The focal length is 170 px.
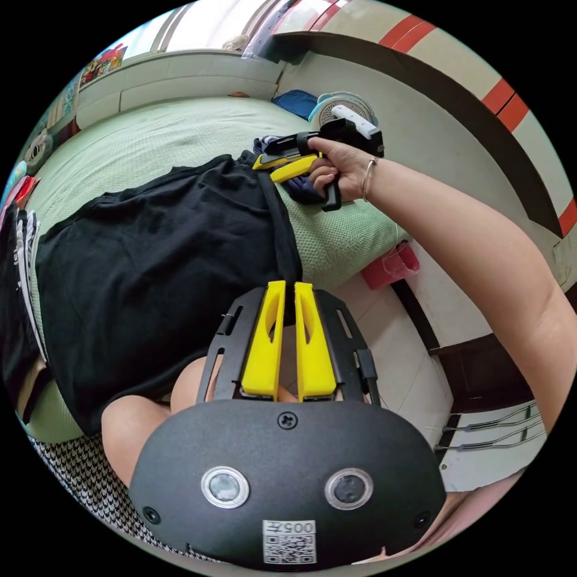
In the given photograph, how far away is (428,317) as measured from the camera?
1247 millimetres

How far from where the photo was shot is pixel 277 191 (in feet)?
1.18

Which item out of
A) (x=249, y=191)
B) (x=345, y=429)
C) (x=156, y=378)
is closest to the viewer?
(x=345, y=429)

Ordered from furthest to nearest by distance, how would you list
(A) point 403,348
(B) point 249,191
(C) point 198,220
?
(A) point 403,348, (B) point 249,191, (C) point 198,220

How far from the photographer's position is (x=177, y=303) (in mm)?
240

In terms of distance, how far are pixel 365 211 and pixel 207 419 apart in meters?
0.69

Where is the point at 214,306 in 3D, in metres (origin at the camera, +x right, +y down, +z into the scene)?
(-0.131, 0.025, 0.270)

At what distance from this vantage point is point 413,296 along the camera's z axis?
1.29m

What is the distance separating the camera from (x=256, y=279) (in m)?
0.30

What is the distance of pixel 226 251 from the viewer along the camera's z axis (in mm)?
299

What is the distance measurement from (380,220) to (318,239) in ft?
1.20

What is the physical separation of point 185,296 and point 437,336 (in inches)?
75.60

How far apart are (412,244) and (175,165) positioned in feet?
4.88

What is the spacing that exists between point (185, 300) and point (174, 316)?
33 millimetres

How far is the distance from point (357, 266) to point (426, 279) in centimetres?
111.4

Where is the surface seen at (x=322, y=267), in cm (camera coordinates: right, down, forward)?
(7.3, -5.9, 40.1)

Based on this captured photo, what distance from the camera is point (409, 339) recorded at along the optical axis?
1.30 meters

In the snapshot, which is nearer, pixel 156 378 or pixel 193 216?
pixel 156 378

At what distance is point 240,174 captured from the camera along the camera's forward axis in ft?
1.25

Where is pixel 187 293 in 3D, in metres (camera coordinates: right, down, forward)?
(-0.174, 0.003, 0.250)

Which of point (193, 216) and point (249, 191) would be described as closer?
point (193, 216)

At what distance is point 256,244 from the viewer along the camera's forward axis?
0.33 meters

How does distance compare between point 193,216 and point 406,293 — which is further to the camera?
point 406,293
